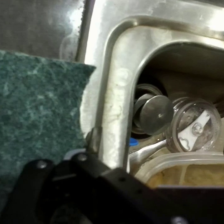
please estimate depth for the point at (211, 84)
Use mm. -> Approximately 313 millimetres.
What's the depth to the point at (157, 192)? Use mm. -> Estimated at 82 millimetres.
Who's farther from the camera here, the point at (20, 49) or the point at (68, 158)? -> The point at (20, 49) is deeper.
